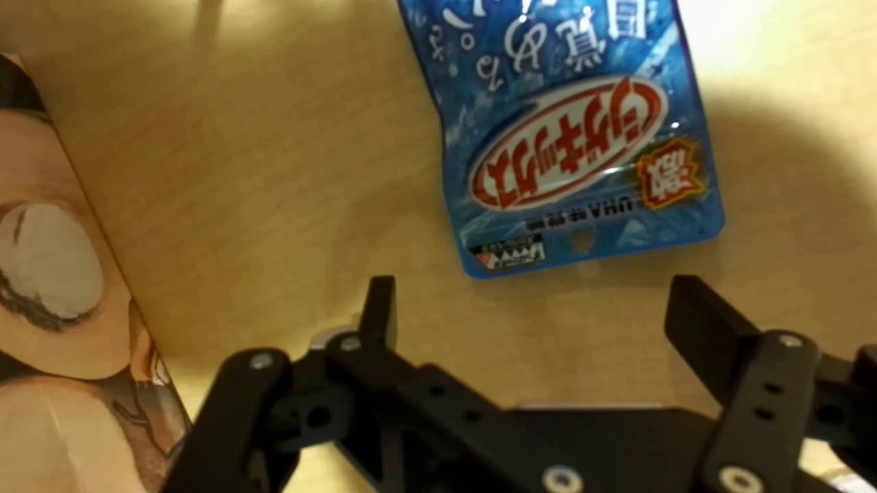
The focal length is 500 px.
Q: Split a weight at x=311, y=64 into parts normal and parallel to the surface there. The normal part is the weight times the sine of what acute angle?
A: About 90 deg.
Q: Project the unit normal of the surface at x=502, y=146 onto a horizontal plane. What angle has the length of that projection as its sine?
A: About 9 deg.
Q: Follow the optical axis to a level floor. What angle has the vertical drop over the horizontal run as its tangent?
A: About 70 deg.
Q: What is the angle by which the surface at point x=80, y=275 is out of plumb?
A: About 4 deg.
